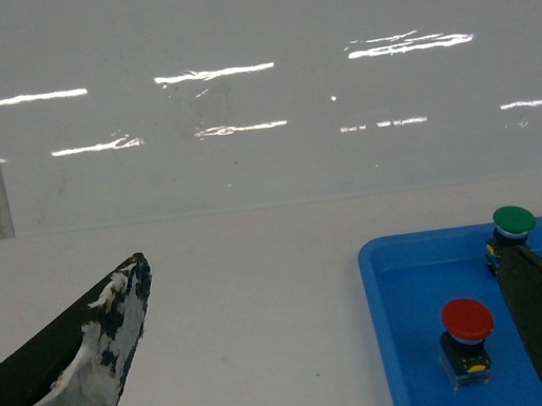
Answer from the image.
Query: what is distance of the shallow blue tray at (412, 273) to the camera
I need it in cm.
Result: around 47.1 cm
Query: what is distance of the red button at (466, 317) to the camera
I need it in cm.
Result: around 32.8 cm
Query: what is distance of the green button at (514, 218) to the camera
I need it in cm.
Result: around 42.0 cm
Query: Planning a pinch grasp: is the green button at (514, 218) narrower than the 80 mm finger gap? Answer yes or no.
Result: yes
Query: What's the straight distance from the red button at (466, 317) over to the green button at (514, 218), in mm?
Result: around 141 mm
